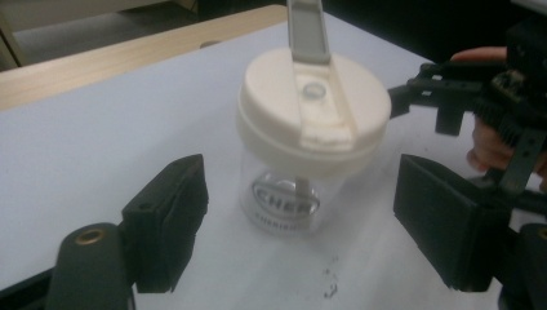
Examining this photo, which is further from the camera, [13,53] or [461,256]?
[13,53]

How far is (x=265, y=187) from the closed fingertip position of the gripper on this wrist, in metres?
0.063

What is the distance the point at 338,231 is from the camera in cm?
22.2

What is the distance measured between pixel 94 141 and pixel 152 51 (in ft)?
0.671

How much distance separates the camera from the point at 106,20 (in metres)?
1.714

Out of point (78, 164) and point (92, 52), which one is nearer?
point (78, 164)

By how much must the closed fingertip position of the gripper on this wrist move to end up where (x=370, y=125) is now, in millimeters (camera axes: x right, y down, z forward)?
(36, -21, 18)

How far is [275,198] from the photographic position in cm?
17.7

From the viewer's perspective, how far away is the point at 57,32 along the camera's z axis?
1.538 metres

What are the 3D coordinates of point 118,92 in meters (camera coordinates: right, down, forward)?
(-0.163, -0.066, 0.292)

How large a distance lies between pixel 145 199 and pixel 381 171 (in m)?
0.248

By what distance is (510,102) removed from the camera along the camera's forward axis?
16.9 centimetres

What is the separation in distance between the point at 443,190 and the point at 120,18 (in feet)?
7.053

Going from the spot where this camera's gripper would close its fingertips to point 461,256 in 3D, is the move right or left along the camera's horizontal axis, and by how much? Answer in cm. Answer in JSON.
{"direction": "right", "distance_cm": 3.7}

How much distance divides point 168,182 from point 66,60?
380 millimetres

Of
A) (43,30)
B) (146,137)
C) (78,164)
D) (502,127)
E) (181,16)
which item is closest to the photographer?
(502,127)

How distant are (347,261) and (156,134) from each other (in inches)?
7.82

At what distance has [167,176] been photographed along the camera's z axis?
0.082 metres

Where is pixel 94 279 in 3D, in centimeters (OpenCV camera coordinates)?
(-3.2, 2.2, 4.9)

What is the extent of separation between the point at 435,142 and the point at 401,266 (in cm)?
17.3

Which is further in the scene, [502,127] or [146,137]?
[146,137]

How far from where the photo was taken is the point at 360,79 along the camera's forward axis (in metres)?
0.157

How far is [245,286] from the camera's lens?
7.26 inches

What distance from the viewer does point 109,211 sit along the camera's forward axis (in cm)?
20.4

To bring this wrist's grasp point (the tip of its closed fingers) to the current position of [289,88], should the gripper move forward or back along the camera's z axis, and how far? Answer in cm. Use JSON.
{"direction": "forward", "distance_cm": 2.4}

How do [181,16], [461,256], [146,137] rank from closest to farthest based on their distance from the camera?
[461,256], [146,137], [181,16]

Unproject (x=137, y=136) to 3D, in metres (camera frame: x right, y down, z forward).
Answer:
(-0.125, -0.017, 0.257)
